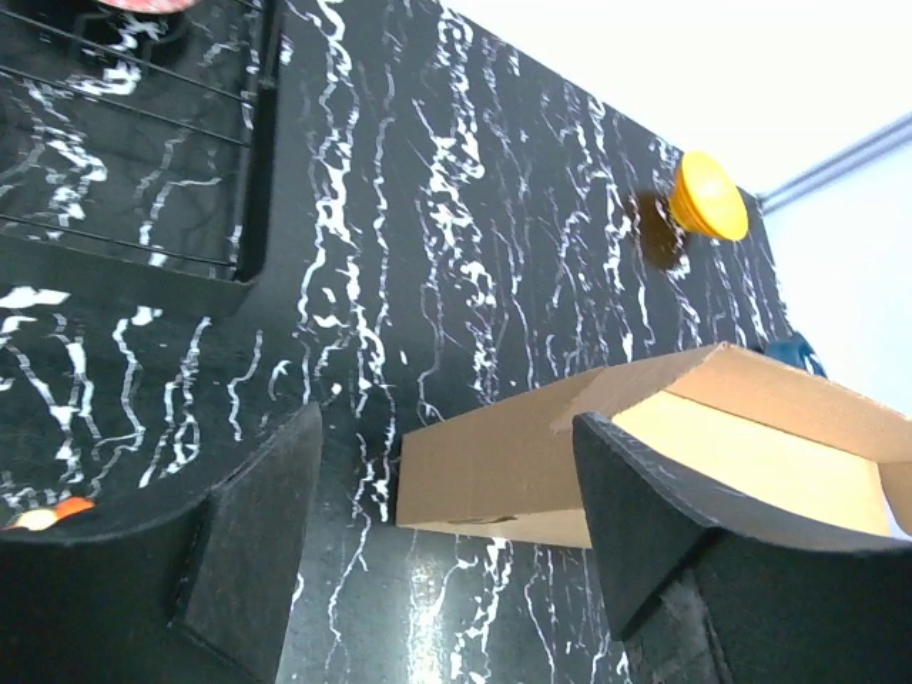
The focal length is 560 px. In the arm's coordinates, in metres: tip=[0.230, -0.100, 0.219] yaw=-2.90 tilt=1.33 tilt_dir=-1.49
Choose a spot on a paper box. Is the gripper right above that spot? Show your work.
Paper box: pixel (784, 435)
Going straight down, the gripper lands at: (245, 507)
Error right in the picture: about 0.242 m
Error up in the picture: about 0.038 m
Picture right, in the arm's axes = (cos(yaw), sin(yaw)) = (cos(-2.90), sin(-2.90)) = (-0.971, -0.239)
Picture up, in the arm's axes = (-sin(yaw), cos(yaw)) = (0.239, -0.971)
Move = error right * picture right + error up * picture up = 0.242 * (-0.971, -0.239) + 0.038 * (0.239, -0.971) = (-0.226, -0.095) m
New position = tip + move = (0.230, -0.100) + (-0.226, -0.095) = (0.004, -0.195) m
Distance to move = sqrt((-0.226)^2 + (-0.095)^2) = 0.245 m
Lined up (within 0.02 m)? 0.245 >= 0.02, so no
